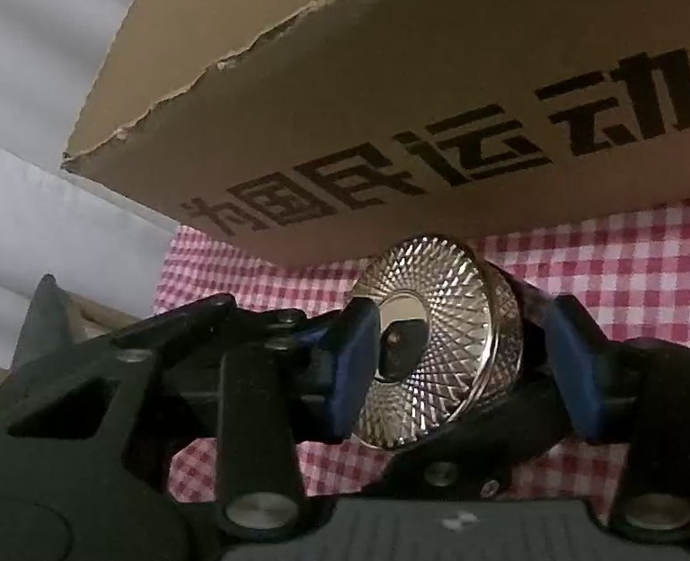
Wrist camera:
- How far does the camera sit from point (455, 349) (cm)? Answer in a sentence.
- It's about 13.8 cm away.
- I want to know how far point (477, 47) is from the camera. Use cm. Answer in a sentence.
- The camera is 11.4 cm from point (477, 47).
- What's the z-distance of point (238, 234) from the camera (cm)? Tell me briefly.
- Around 26.2 cm.
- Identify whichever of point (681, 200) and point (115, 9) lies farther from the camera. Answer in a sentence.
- I'd go with point (115, 9).
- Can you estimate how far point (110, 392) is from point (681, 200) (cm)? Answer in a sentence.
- I get 15.0 cm.
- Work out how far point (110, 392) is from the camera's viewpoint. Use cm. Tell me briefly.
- Depth: 8.8 cm.
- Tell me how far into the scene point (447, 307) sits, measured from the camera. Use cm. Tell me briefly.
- Close to 14.4 cm.
